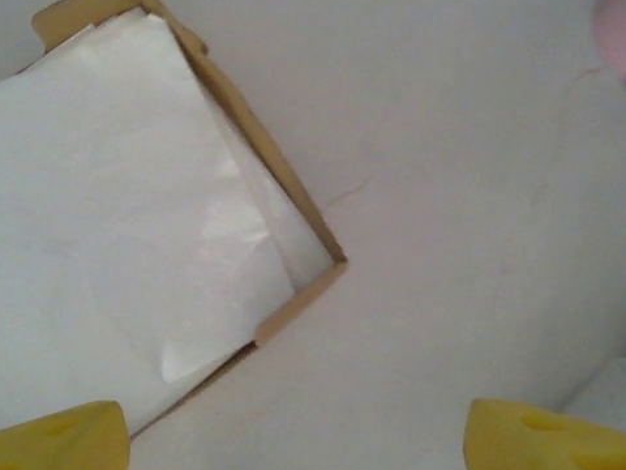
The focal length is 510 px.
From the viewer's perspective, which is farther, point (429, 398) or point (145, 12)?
point (429, 398)

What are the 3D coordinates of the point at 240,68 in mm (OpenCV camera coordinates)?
(-48, -110, 338)

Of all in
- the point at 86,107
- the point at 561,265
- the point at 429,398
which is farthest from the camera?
the point at 561,265

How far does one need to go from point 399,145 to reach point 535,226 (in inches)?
4.13

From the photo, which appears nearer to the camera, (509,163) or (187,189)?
(187,189)

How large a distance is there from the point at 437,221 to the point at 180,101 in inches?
7.00

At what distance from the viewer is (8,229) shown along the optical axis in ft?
0.889

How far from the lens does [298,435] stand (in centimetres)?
30.4

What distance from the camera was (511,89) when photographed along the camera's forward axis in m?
0.361

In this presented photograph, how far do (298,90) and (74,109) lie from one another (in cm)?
14.0

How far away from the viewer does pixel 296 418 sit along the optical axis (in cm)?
30.6

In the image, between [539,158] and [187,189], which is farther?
[539,158]

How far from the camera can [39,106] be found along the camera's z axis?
0.936ft

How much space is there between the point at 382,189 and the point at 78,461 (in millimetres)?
282

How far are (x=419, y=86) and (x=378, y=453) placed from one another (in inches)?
9.37

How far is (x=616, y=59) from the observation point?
367 mm

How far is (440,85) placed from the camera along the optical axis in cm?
35.5

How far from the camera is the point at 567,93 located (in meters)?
0.367

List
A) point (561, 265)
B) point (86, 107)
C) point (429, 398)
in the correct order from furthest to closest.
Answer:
point (561, 265) → point (429, 398) → point (86, 107)

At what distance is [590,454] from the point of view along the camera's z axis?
0.072 m

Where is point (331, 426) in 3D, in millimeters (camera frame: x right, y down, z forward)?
(11, 114, 308)

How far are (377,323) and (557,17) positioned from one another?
258mm

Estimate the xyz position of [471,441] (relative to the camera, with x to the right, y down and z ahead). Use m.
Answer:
(0.028, 0.037, 0.093)
